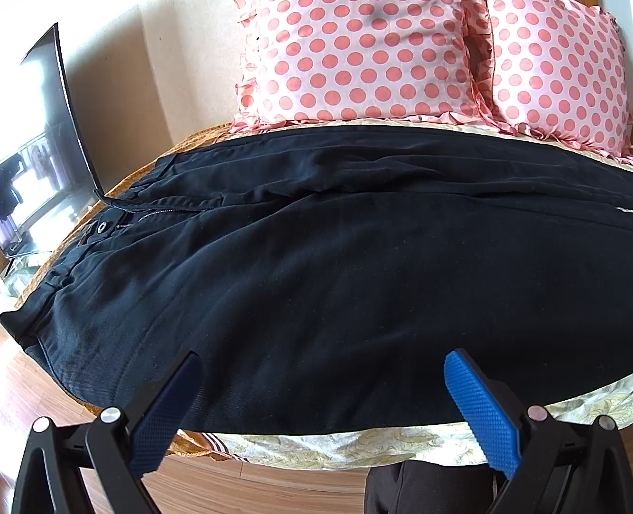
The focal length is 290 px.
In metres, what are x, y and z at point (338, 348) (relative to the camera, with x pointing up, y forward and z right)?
(-0.042, 0.130, 0.010)

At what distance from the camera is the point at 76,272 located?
0.204m

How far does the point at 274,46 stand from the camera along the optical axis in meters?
0.442

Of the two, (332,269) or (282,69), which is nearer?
(332,269)

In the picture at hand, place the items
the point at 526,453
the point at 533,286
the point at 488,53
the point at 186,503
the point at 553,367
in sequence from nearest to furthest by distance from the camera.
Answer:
1. the point at 526,453
2. the point at 553,367
3. the point at 533,286
4. the point at 488,53
5. the point at 186,503

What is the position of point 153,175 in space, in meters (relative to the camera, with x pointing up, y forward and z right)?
(0.121, 0.367, -0.238)

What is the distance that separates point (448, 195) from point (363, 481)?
0.796m

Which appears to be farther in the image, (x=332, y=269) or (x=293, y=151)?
(x=293, y=151)

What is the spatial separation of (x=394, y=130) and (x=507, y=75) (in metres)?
0.315

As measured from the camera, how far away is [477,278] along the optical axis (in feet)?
0.491

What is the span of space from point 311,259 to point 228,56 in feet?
2.095

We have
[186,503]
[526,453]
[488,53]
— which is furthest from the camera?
[186,503]

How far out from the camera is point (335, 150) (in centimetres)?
26.8

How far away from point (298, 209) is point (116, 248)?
177 mm

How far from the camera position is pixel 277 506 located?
23.45 inches

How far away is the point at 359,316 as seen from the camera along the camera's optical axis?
0.143 m

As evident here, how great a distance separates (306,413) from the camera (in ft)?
0.368

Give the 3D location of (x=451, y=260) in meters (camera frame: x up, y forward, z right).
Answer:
(-0.001, 0.163, 0.082)

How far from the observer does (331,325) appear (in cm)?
14.1

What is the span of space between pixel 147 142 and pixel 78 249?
2.030 ft

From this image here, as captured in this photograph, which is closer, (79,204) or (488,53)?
(488,53)

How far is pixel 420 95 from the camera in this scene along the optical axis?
0.433 m

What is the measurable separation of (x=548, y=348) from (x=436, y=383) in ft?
0.211
